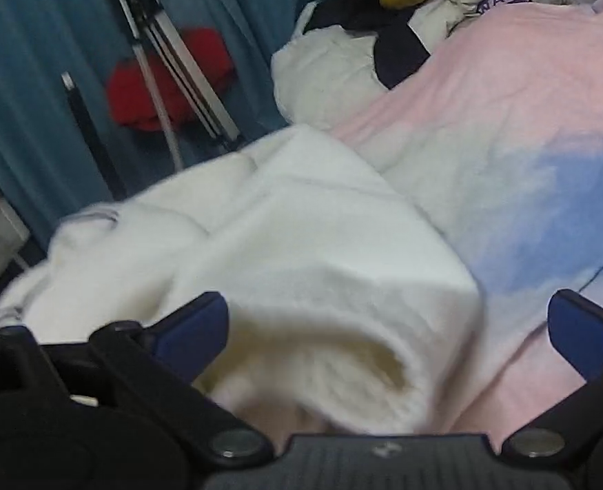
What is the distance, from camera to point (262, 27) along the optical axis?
1463 millimetres

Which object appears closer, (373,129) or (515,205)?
(515,205)

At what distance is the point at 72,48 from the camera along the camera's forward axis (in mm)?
1501

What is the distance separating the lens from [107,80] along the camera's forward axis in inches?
60.97

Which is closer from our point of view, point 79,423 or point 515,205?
point 79,423

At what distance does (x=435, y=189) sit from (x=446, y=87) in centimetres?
14.8

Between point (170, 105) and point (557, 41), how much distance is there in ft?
3.99

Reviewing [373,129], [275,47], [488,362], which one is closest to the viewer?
[488,362]

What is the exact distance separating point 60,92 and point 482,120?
1.58 m

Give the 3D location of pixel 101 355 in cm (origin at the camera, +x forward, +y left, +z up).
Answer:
(8.8, 3.7, -2.1)

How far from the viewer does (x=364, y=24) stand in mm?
1141

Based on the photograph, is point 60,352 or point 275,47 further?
point 275,47

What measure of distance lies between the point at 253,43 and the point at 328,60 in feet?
1.52

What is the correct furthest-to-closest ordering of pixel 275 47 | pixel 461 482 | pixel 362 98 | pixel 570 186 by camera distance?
pixel 275 47 > pixel 362 98 > pixel 570 186 > pixel 461 482

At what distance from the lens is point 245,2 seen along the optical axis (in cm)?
142.9

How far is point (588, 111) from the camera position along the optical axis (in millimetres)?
356

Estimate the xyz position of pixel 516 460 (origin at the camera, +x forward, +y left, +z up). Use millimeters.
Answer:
(59, -26, -29)

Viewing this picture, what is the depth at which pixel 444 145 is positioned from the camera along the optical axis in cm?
42.7

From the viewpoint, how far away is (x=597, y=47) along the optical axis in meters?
0.40

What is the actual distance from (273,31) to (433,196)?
4.093ft

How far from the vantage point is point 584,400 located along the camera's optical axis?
66 mm

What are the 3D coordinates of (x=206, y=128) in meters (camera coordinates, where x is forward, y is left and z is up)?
(1.546, 0.301, 0.351)

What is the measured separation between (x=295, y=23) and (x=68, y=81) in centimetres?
70.1
